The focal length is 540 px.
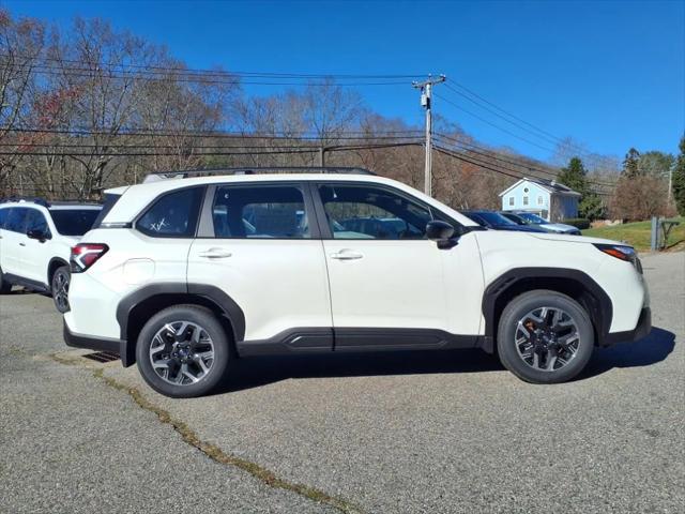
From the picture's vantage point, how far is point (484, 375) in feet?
16.2

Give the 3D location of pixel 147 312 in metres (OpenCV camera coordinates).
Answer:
(-1.63, 0.46, 4.49)

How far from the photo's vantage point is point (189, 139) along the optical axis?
4050 cm

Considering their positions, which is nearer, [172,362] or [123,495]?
[123,495]

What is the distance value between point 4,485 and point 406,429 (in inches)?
96.2

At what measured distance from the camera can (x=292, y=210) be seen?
455cm

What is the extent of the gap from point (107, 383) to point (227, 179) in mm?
2124

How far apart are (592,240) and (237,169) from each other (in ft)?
10.6

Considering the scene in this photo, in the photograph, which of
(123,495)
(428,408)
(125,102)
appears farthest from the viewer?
(125,102)

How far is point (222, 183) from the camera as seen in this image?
4.60m

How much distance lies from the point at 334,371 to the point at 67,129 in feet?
127

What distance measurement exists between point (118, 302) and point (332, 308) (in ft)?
5.66

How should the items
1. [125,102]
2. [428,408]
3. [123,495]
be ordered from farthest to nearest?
[125,102] → [428,408] → [123,495]

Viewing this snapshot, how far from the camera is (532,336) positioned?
454cm

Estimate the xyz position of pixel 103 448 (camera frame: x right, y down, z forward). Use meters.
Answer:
(-1.55, 1.24, 3.47)

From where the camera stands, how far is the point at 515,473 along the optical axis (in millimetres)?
3092

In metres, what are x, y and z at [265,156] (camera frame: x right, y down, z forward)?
(-6.55, -8.56, 45.94)

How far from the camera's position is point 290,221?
454cm

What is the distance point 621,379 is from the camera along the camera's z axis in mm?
4754

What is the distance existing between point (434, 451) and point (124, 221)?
3065 millimetres

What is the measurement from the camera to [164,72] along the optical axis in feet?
131

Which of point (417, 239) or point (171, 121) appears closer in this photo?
point (417, 239)

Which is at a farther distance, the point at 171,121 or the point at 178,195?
the point at 171,121
